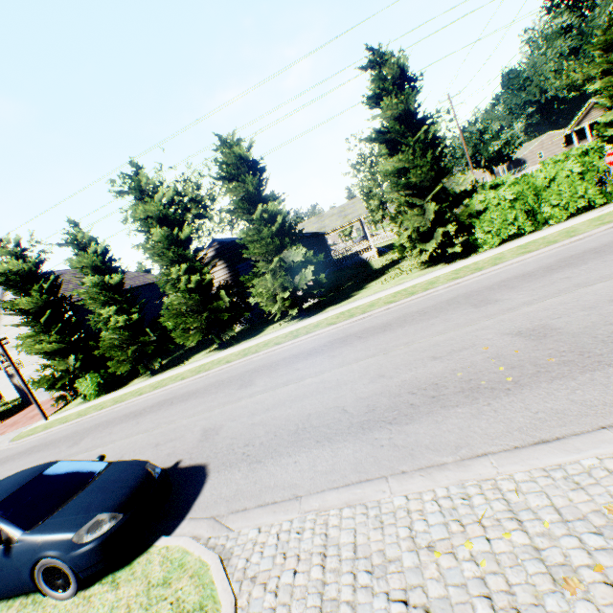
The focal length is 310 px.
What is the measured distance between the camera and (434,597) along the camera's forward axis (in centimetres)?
277

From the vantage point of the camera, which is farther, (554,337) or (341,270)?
(341,270)

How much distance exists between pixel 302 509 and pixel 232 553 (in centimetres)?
107

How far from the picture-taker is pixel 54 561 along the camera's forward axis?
4.41 meters

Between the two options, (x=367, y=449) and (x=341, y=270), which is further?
(x=341, y=270)

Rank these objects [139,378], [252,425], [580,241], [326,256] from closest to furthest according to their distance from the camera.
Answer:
[252,425]
[580,241]
[139,378]
[326,256]

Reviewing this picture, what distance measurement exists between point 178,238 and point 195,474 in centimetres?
1468

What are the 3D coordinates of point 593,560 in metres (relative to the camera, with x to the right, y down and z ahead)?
(2.39, 2.12, 2.55)

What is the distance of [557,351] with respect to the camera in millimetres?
5434

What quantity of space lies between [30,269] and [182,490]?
72.6 ft

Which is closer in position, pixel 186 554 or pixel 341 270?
pixel 186 554

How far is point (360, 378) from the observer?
7.54 m

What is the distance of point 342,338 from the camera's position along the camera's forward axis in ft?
36.8

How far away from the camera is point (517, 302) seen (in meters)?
8.03

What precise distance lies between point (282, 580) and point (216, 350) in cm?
1697

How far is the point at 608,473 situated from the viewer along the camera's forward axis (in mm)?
3166

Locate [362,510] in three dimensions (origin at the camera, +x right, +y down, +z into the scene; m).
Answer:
(0.72, 2.63, 3.94)

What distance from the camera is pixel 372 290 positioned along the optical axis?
1725cm

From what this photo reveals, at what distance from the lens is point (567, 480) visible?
3273 mm

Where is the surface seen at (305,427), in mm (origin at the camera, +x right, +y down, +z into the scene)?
(-30, 2551, 6453)

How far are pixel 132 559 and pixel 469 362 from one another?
6.77 meters

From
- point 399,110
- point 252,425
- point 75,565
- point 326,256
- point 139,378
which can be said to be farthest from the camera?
point 326,256

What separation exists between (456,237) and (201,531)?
16193 millimetres
